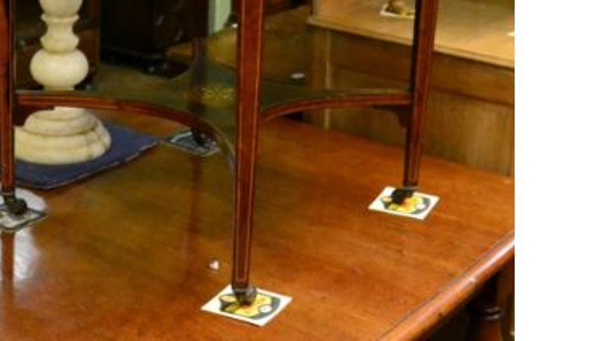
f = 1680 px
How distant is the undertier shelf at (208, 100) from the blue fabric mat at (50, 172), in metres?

About 0.33 meters

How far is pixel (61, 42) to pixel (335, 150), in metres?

About 0.59 meters

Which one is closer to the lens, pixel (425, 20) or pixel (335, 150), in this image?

Pixel (425, 20)

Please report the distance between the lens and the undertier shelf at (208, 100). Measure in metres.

About 3.02 meters

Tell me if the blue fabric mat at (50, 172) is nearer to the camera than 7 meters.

Yes

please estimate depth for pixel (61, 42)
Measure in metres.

About 3.13 meters

